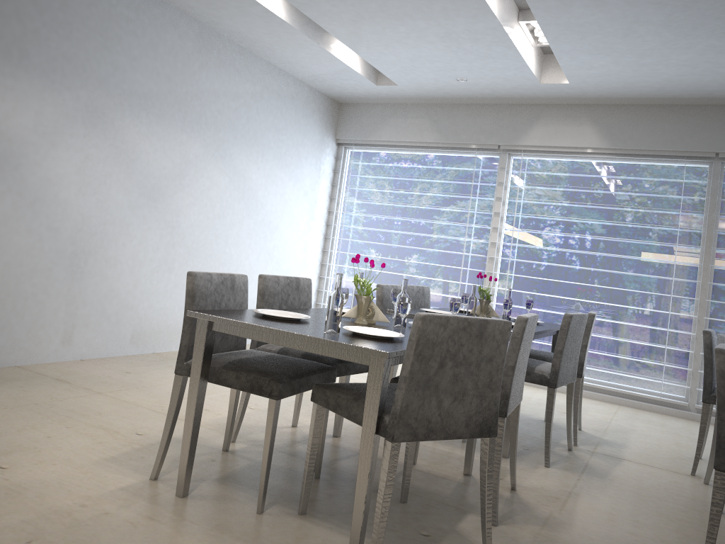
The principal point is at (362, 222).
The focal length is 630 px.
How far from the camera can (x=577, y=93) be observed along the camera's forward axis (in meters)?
5.24

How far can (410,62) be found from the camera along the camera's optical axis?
5012 millimetres

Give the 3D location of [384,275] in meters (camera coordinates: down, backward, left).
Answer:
(0.54, -6.38, -0.22)

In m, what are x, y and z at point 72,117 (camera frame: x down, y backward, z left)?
(-0.65, -3.85, 1.78)

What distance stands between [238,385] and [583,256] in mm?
4109

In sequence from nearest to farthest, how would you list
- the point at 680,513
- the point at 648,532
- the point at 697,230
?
the point at 648,532
the point at 680,513
the point at 697,230

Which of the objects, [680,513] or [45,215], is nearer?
[680,513]

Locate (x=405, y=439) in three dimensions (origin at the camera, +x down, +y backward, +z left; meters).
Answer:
(0.63, -1.82, -0.12)

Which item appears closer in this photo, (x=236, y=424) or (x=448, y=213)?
(x=236, y=424)

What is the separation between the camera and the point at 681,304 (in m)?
5.13

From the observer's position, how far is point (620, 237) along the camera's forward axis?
5.40 metres

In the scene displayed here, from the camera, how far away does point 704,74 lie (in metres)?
4.41

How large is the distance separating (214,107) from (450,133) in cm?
230

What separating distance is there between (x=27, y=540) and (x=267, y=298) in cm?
136

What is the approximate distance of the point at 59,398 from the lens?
313cm

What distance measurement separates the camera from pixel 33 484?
82.2 inches

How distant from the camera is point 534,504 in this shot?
99.9 inches

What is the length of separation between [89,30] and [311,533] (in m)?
3.28

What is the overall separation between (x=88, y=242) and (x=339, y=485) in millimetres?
2475

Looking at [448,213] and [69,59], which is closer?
[69,59]

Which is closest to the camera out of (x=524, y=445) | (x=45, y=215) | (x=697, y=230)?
(x=524, y=445)

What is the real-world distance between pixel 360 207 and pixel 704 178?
319 cm

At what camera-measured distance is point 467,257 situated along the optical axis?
236 inches
